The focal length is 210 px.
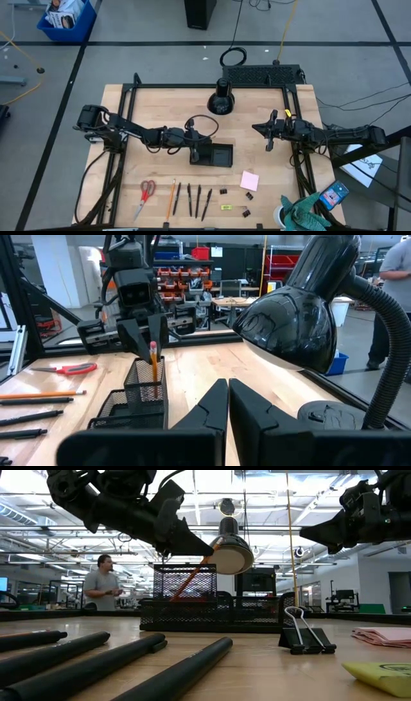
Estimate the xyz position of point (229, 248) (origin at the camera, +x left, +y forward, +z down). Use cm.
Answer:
(-39.9, 362.1, -181.1)

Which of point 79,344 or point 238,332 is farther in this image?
point 79,344

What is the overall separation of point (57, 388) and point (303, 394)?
538 mm

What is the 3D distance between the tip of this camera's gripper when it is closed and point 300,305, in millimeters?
166

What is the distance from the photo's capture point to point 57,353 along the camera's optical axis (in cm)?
63.3

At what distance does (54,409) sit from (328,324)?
0.473 metres

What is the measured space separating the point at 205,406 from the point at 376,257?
5463 millimetres

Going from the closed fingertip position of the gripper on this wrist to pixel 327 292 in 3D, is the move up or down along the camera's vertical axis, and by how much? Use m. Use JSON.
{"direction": "up", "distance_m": 0.083}

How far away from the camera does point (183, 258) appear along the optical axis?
2.184m

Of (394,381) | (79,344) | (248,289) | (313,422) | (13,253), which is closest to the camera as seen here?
(394,381)

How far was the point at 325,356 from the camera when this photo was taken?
224 millimetres

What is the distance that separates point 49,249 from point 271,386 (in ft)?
16.384

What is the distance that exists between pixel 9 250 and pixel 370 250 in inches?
210.64

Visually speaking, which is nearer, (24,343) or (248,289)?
(24,343)

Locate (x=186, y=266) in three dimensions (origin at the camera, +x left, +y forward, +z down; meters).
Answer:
(0.202, 2.127, -0.870)

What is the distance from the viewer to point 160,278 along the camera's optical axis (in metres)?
2.155

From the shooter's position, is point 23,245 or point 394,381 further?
point 23,245

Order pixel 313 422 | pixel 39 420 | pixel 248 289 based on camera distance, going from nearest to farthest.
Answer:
pixel 313 422 → pixel 39 420 → pixel 248 289

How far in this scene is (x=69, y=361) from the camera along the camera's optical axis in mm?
603

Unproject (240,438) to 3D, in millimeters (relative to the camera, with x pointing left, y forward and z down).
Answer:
(-13, 80, 34)

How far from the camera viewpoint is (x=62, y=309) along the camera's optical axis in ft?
1.980

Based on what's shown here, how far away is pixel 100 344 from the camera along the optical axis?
32.7cm

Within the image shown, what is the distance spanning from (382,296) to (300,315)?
0.313 ft

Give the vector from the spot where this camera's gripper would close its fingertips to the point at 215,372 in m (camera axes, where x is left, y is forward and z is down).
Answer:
(-0.013, 0.423, 0.036)

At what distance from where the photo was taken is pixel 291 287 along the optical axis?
0.788ft

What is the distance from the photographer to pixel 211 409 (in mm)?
70

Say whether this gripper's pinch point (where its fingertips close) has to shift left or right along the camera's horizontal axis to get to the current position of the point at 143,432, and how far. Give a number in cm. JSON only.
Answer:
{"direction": "left", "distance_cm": 2.1}
